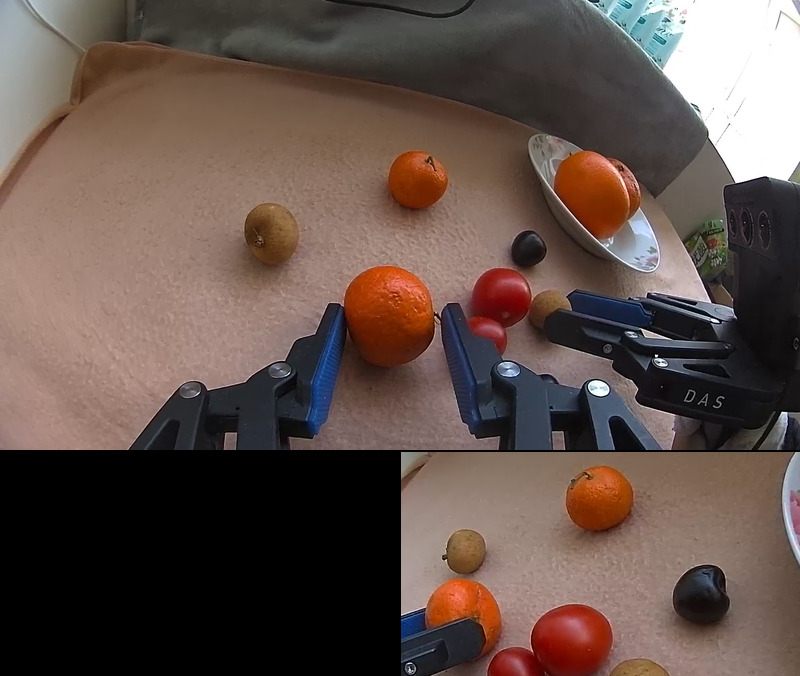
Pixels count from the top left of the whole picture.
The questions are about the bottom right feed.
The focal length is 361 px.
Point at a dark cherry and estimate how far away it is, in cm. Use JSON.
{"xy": [701, 594], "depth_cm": 14.0}
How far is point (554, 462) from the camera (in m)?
0.26
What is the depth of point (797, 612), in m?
0.14
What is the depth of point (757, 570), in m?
0.16
